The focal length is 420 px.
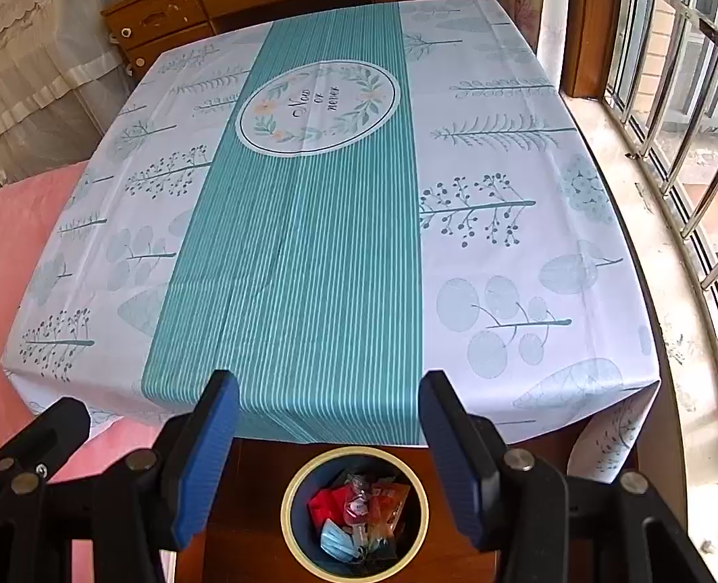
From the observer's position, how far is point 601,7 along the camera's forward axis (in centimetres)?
66.6

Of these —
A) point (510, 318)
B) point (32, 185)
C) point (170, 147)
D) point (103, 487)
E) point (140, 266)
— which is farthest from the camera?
point (32, 185)

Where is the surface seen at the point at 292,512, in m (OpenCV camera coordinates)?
(-0.106, 0.375, 0.621)

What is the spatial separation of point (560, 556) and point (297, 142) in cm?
43.9

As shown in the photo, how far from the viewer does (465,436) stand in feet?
0.284

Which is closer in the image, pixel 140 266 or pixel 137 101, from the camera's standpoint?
pixel 140 266

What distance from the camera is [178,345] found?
1.060 feet

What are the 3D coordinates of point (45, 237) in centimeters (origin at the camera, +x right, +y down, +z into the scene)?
(-61.2, -9.9, 63.5)

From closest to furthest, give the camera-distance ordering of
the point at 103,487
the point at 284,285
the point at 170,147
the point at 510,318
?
the point at 103,487 < the point at 510,318 < the point at 284,285 < the point at 170,147

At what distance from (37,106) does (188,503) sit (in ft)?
5.352

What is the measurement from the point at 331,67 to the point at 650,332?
486mm

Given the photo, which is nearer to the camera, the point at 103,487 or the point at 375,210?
the point at 103,487

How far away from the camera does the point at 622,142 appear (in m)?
0.808

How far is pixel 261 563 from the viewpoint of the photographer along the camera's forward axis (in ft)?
2.552

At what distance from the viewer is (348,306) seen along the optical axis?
318 millimetres

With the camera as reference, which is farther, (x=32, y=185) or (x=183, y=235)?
(x=32, y=185)

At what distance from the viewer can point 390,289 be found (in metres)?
0.319

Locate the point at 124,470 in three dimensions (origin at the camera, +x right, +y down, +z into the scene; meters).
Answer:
(-0.048, 0.038, 0.071)

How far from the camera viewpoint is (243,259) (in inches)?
14.04

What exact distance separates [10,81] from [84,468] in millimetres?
1417

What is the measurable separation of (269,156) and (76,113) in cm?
122.8

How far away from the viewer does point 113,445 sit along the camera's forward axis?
464 mm

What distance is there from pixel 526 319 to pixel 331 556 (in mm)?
604
